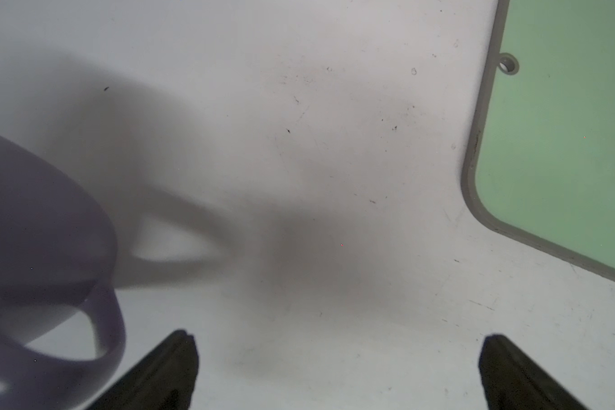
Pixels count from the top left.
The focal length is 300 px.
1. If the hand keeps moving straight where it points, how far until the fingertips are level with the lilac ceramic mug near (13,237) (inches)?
0.4 in.
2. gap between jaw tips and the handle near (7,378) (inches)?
3.2 in.
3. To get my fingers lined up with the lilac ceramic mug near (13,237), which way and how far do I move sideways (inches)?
Left 3.9 in.
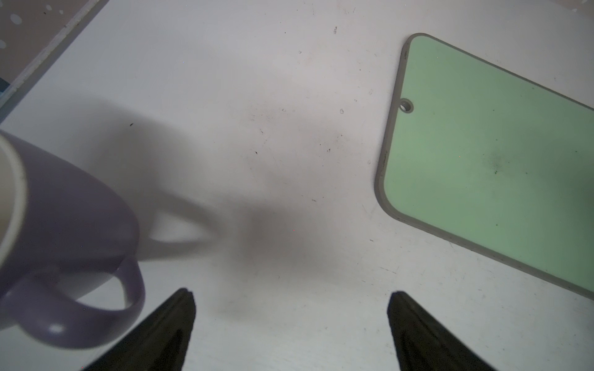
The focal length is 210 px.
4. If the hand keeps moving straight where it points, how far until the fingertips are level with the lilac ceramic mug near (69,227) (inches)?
0.4 in.
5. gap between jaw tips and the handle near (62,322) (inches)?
3.3 in.
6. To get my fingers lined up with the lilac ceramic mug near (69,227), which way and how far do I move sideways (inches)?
Left 3.9 in.
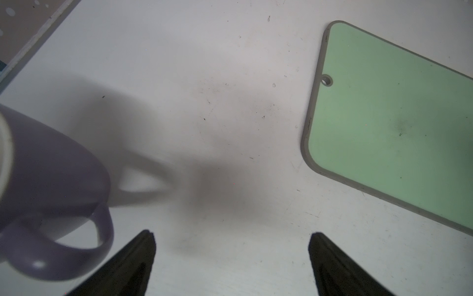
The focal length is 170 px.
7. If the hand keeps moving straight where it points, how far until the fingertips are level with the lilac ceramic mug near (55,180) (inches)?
0.5 in.
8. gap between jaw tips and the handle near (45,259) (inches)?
3.3 in.
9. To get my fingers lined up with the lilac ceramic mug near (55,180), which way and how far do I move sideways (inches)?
Left 4.0 in.
